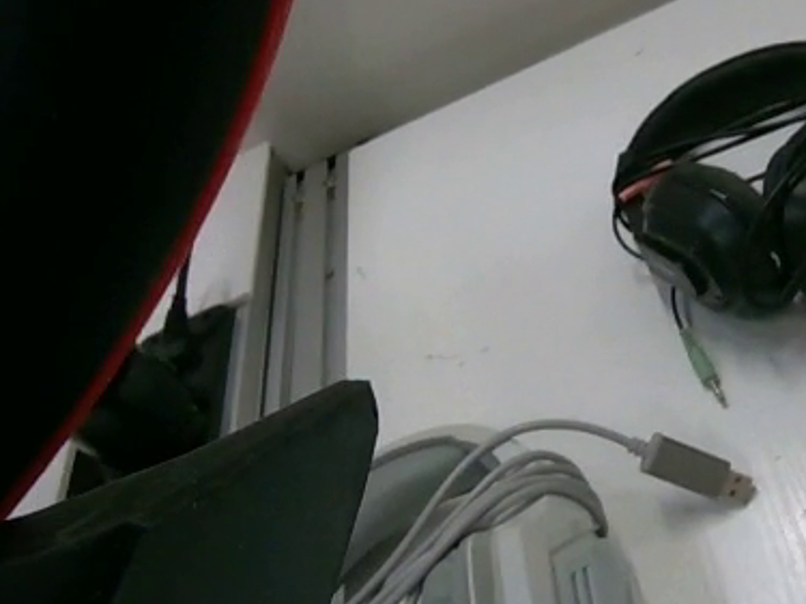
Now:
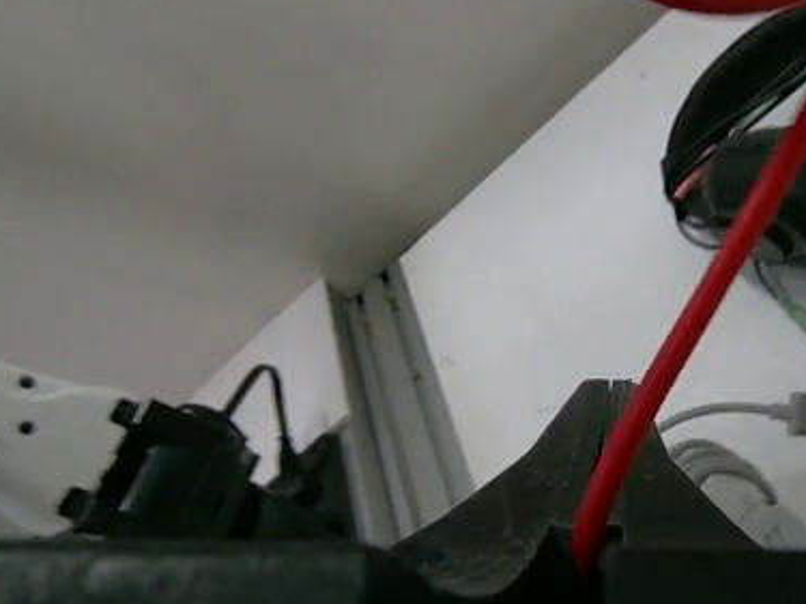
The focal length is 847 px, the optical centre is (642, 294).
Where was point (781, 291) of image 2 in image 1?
[687, 322]
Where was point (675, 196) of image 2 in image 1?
[620, 196]
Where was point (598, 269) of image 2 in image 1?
[531, 234]
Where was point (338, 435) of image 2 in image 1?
[235, 310]
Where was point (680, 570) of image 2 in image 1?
on the gripper
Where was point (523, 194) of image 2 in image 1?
[487, 130]
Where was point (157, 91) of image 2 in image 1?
out of view
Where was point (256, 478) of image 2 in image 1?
[143, 324]
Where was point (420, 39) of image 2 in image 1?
out of view
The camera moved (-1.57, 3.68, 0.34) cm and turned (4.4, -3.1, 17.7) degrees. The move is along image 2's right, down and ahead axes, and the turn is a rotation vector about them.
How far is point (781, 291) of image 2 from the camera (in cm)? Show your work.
In image 1: (687, 322)
Lens distortion: small
With the camera's turn undone = (687, 322) rotated by (-4.4, 3.1, -17.7) degrees = (749, 364)
Shift in y = 364 - 291 = 73 px
Pixels from centre = 364 - 294 = 70 px
Depth = (focal length · move down - pixels from centre · move ahead) / shift = (847 · 3.68 - 70 · 0.34) / 73 = (3116.96 - 23.8) / 73 = 3093.16 / 73 = 42.4 cm
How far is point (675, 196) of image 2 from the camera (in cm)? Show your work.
In image 1: (620, 196)
Lens distortion: small
With the camera's turn undone = (620, 196) rotated by (-4.4, 3.1, -17.7) degrees = (646, 265)
Shift in y = 265 - 196 = 69 px
Pixels from centre = 265 - 294 = -29 px
Depth = (focal length · move down - pixels from centre · move ahead) / shift = (847 · 3.68 - (-29) · 0.34) / 69 = (3116.96 - (-9.86)) / 69 = 3126.82 / 69 = 45.3 cm
